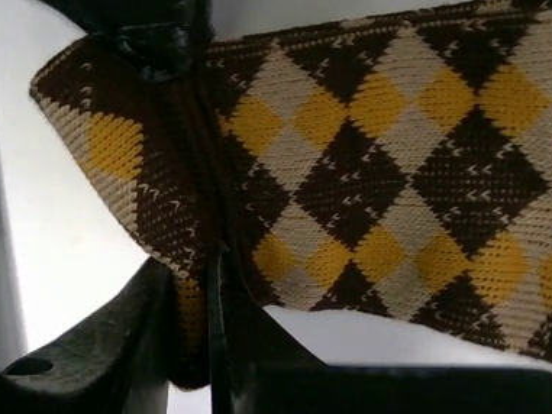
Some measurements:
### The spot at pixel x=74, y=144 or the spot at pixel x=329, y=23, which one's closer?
the spot at pixel x=74, y=144

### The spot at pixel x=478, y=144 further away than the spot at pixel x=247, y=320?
yes

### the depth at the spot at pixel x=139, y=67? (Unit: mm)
Its depth is about 123 millimeters.

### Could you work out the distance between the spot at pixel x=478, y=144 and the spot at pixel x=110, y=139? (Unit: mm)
They're about 84 millimeters apart.

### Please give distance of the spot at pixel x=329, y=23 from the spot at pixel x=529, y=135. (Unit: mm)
The distance is about 53 millimeters.

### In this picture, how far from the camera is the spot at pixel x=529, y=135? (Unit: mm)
The depth is 133 millimeters.

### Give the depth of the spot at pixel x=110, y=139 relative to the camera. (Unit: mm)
117 millimeters.

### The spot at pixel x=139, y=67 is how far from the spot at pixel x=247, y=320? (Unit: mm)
~62 millimeters

